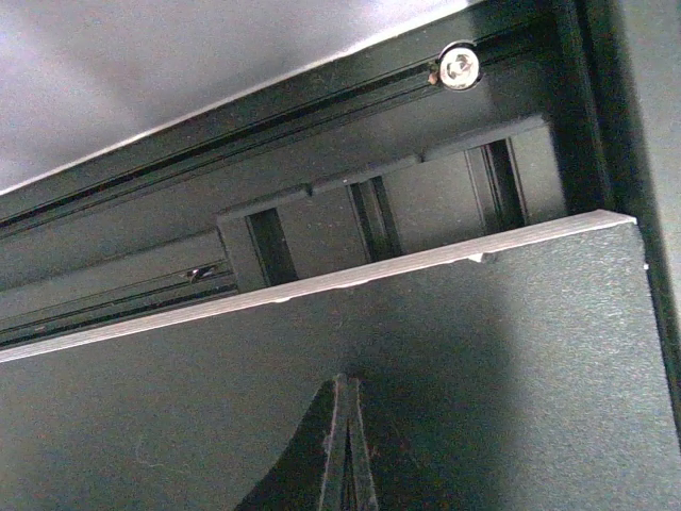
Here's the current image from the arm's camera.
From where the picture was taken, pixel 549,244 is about 3.2 inches away.
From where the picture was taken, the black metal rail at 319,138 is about 5.4 inches away.
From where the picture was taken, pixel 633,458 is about 3.3 inches away.
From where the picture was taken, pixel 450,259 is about 3.4 inches away.
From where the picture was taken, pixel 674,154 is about 2.8 inches away.
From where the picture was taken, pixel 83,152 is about 6.0 inches away.
